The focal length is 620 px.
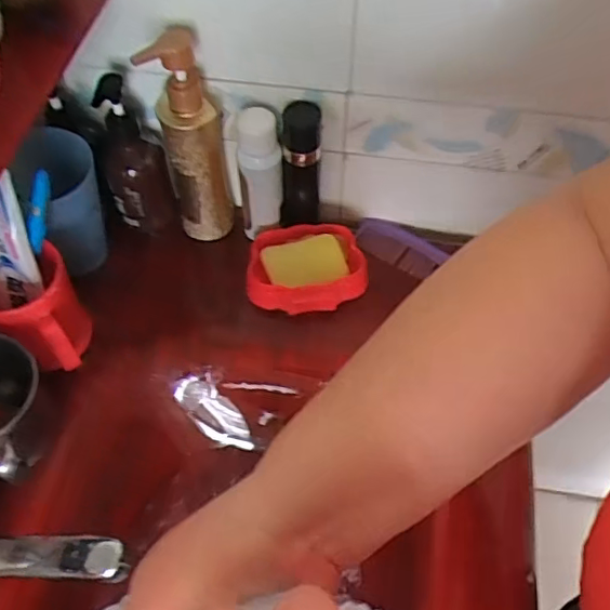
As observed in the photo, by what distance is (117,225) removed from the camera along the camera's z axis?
649 mm

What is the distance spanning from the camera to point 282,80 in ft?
1.82

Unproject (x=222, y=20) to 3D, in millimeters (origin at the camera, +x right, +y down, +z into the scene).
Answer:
(-68, -236, 511)

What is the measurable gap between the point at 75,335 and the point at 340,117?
12.35 inches

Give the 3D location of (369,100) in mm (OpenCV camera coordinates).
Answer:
(58, -183, 553)

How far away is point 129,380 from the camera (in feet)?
1.94

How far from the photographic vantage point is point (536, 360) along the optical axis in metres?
0.28

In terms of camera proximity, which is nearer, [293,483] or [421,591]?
[293,483]

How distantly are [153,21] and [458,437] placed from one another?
43.5 cm

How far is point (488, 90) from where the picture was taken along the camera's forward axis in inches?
20.38

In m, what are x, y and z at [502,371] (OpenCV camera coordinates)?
(0.089, 0.030, 0.279)

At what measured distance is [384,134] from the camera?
58.1 centimetres

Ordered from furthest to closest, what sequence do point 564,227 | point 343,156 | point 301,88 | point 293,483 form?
point 343,156, point 301,88, point 564,227, point 293,483

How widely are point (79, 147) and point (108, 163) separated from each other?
0.05 metres

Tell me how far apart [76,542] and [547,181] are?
1.676 ft

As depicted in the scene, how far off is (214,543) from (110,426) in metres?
0.36

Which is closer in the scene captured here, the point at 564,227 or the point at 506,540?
the point at 564,227

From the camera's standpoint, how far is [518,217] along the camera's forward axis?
30.9 centimetres

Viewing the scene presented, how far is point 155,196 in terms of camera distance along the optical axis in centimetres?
62.7

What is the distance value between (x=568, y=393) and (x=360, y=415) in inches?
4.07

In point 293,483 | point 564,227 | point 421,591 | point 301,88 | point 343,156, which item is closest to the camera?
point 293,483

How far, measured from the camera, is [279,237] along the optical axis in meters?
0.63

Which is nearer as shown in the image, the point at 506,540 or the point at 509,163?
the point at 506,540
